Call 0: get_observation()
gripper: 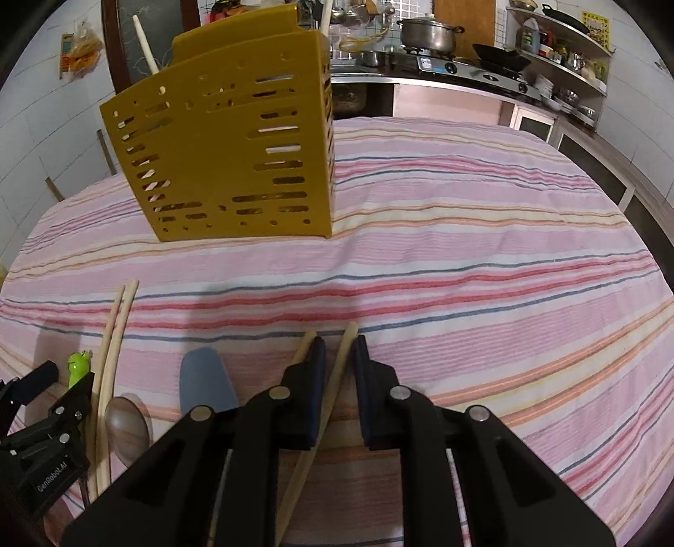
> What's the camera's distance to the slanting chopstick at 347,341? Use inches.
4.9 inches
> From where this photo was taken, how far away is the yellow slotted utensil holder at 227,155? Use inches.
5.2 inches
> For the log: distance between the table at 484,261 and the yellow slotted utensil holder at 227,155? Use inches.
6.8 inches
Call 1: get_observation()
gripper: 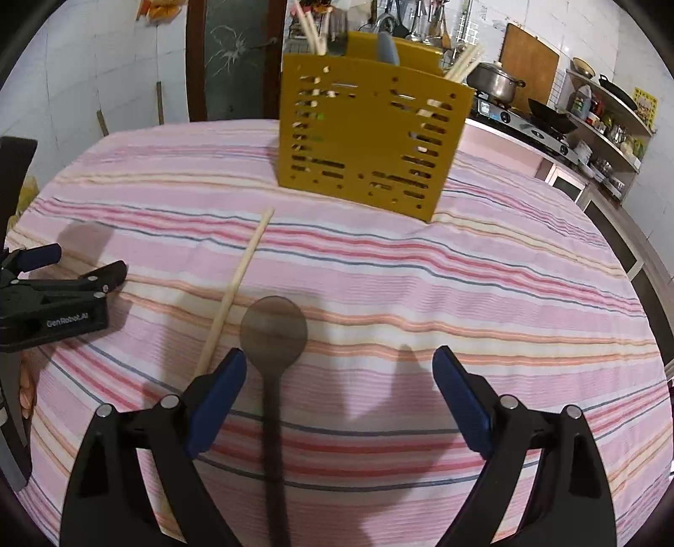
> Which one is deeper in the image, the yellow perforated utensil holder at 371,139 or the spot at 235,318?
The yellow perforated utensil holder at 371,139
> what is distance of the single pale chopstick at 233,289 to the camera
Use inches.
6.0 inches
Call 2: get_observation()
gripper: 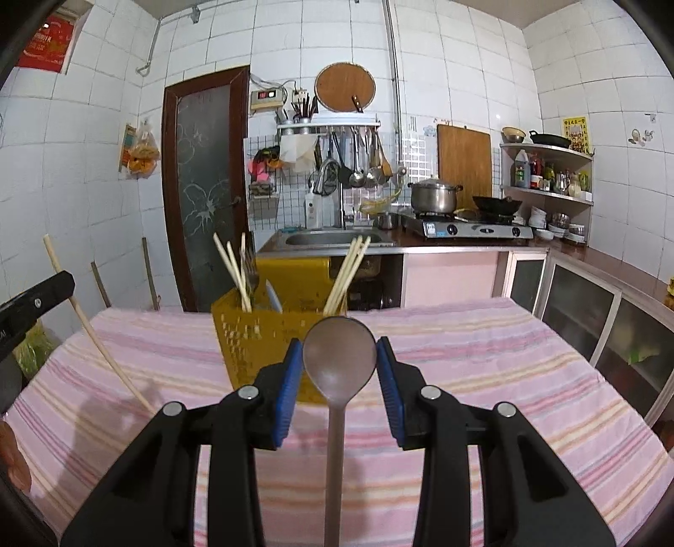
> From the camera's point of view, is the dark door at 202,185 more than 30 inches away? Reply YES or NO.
YES
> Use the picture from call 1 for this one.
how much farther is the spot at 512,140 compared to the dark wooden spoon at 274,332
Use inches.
25.7 inches
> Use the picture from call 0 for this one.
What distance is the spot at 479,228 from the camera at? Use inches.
6.7 inches
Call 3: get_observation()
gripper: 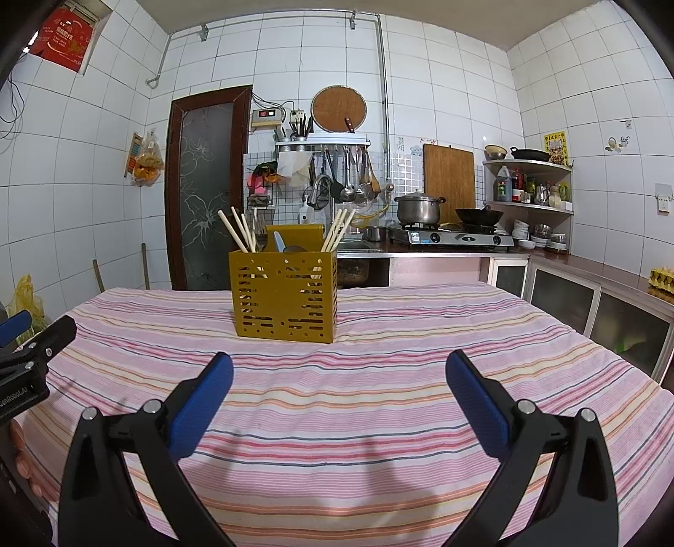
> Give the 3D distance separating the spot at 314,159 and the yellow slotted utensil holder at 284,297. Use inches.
54.5 inches
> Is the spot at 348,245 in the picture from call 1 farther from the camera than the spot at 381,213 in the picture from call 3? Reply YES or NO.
NO
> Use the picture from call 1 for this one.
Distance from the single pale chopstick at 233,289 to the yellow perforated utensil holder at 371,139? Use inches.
6.1 inches
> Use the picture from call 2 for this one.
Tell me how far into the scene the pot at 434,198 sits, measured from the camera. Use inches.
46.0 inches
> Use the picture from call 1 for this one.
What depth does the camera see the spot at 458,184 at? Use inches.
11.2 inches
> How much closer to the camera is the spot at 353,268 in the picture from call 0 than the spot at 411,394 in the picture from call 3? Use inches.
3.5 inches
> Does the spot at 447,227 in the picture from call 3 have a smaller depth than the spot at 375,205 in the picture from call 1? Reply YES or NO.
NO
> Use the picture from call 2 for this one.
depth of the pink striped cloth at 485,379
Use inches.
11.8 inches
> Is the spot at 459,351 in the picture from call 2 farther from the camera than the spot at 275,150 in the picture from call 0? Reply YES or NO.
YES
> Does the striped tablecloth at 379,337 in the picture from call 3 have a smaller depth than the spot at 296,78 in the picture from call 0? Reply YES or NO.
NO
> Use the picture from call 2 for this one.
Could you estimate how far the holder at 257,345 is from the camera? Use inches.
11.0 inches
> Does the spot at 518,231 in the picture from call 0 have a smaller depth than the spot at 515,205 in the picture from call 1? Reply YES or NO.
YES
